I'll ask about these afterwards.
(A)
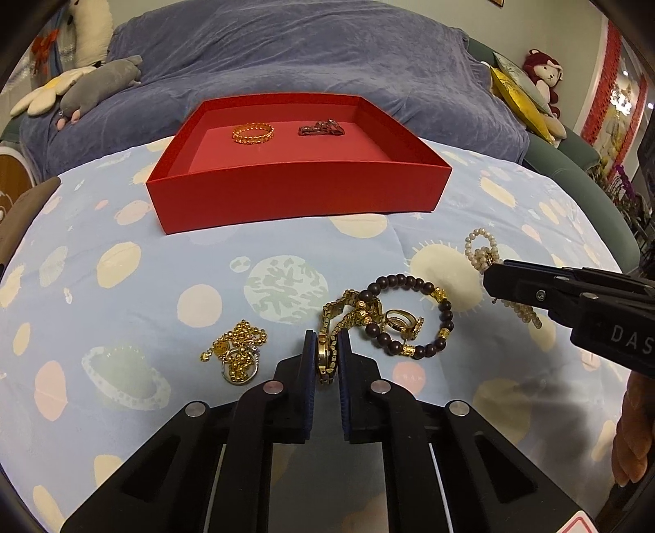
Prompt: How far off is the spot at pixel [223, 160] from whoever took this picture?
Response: 24.4 cm

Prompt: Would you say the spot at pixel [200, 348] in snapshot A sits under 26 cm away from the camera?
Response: yes

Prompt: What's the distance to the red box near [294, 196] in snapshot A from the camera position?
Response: 17.8 cm

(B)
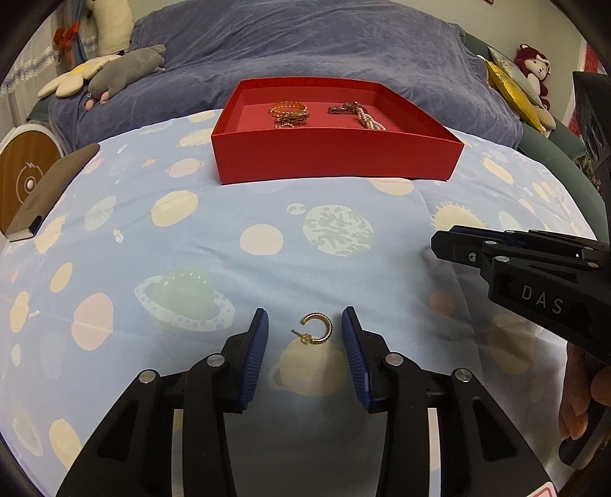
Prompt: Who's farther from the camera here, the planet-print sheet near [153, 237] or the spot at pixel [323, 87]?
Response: the spot at pixel [323, 87]

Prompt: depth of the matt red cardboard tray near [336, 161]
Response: 19.3 cm

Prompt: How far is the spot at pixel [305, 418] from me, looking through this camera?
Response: 9.6 cm

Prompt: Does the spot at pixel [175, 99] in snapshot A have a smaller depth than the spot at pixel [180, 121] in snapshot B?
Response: no

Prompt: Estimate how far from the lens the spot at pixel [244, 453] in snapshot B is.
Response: 8.2 cm

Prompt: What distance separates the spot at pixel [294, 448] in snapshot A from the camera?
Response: 9.9 cm

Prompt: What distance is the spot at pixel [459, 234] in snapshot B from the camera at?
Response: 12.3 cm

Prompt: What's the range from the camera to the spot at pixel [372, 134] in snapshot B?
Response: 17.3 cm

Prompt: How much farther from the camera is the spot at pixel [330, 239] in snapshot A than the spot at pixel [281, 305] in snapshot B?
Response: 5.2 cm

